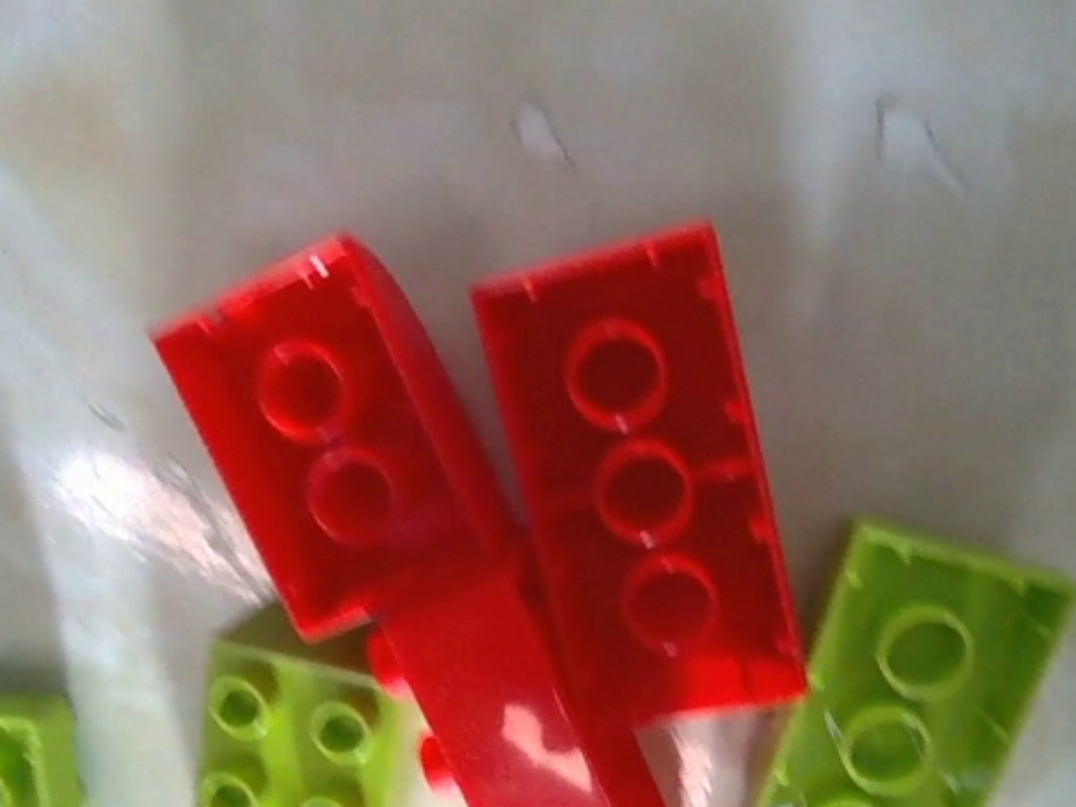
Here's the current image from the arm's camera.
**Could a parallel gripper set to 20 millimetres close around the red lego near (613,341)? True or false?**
False.

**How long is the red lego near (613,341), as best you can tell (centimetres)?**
6.3

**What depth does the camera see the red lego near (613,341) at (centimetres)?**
11.8

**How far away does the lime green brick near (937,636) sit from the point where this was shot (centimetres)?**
12.7

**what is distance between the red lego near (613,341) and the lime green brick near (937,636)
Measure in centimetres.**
6.3

